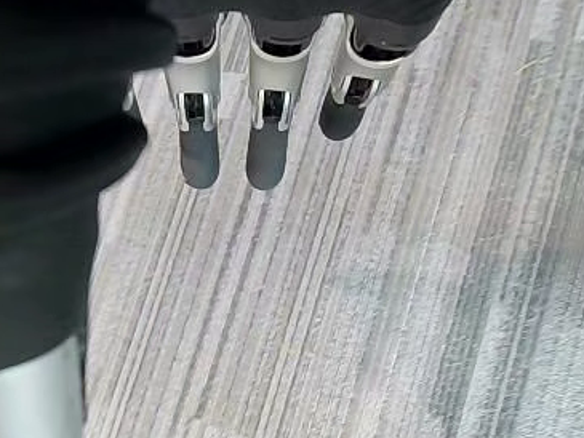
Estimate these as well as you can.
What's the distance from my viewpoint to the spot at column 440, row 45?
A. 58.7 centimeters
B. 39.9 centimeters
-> A.
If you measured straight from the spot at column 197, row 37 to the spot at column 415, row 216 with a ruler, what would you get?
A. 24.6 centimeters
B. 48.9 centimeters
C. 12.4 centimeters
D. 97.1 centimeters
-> B.
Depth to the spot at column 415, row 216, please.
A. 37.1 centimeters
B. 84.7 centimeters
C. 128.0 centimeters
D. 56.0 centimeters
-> D.
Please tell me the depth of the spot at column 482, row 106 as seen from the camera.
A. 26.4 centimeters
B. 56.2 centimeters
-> B.
